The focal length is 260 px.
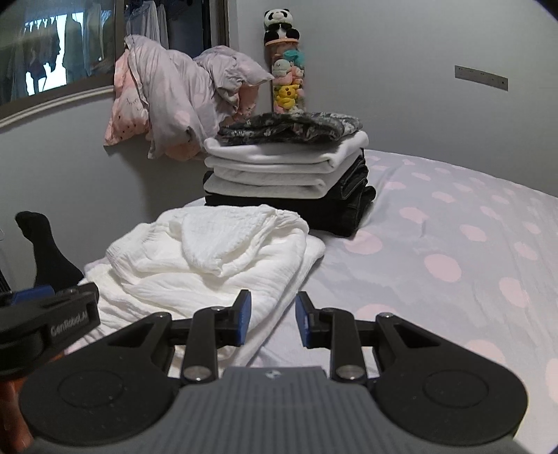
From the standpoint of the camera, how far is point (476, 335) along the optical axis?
24.4cm

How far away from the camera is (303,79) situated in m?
1.814

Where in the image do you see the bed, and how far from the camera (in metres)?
(453, 244), 0.416 metres

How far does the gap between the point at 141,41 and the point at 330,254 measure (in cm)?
137.6

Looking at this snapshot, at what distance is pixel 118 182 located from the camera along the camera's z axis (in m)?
1.113

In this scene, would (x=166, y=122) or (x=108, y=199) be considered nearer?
(x=166, y=122)

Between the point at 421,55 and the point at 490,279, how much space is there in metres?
1.739

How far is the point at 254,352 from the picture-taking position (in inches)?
10.50

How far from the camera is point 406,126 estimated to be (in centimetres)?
155.8

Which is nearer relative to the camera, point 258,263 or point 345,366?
point 345,366

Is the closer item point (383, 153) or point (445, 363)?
point (445, 363)

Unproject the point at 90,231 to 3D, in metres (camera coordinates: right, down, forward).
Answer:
(-0.900, -0.023, 1.041)

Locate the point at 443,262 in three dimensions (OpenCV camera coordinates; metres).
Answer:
(0.286, 0.045, 0.376)

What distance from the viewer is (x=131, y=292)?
268 mm

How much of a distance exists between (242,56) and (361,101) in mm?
902

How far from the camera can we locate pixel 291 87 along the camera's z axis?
5.724ft

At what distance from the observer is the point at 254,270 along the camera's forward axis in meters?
0.290

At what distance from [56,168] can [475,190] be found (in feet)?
5.339
